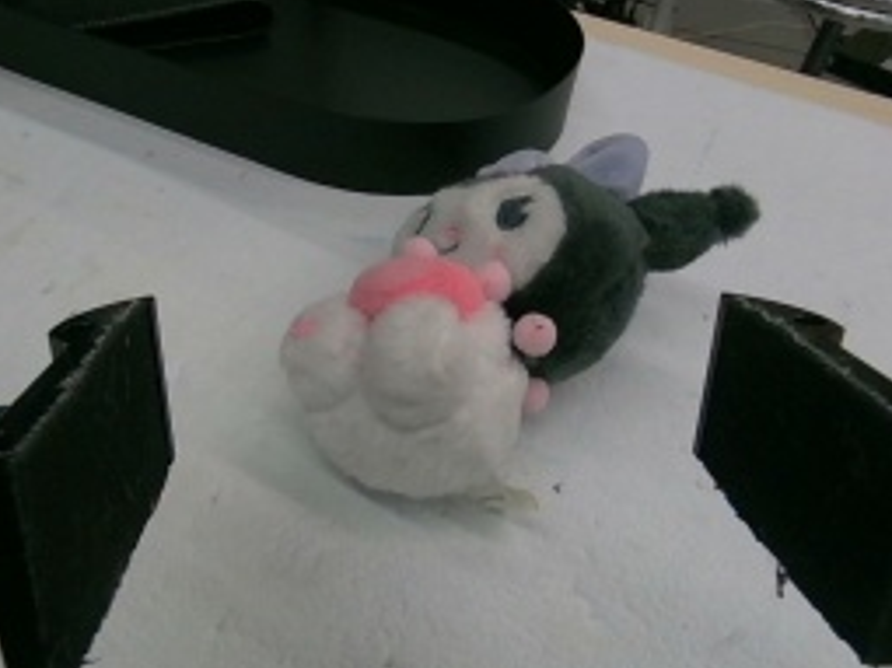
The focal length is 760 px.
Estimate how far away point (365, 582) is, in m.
0.174
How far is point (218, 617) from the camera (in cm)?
16.7
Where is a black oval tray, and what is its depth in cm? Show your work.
Pixel: (404, 78)
Opposite edges: (36, 78), (571, 78)
Apparent size = 571 - 36 = 535 px
Actual size ≈ 22.1 cm
Distance = focal length * actual size / apparent size = 760 * 22.1 / 535 = 31.4 cm
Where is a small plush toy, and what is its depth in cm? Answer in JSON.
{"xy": [407, 375], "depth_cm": 15.2}
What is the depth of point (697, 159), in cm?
30.1
